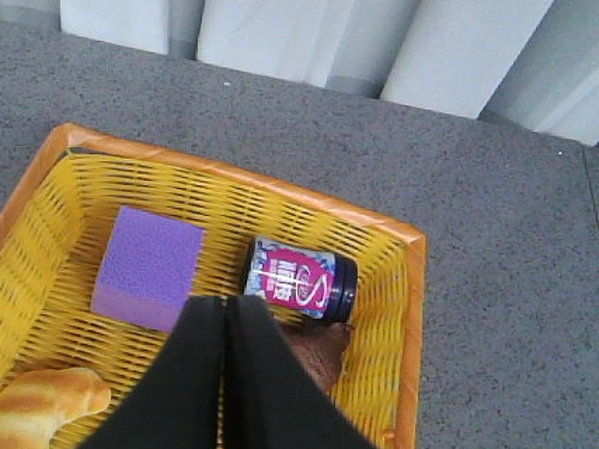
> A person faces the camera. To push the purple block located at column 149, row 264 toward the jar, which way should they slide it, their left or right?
left
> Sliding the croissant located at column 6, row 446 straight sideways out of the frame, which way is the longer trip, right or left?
right
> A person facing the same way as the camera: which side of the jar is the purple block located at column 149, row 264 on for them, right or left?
left
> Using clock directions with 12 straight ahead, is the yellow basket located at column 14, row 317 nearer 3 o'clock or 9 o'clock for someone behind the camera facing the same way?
9 o'clock
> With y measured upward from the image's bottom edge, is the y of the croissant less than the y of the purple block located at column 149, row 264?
yes
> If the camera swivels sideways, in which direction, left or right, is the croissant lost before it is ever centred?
right
